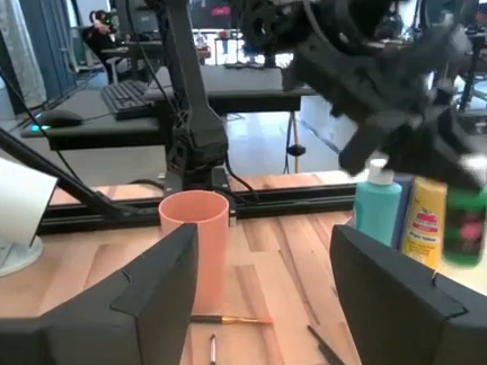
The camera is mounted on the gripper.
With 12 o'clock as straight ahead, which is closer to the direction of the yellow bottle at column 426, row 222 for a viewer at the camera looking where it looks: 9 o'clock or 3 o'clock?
3 o'clock
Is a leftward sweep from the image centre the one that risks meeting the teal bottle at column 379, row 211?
no
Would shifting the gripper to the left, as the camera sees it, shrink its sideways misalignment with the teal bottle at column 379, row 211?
no
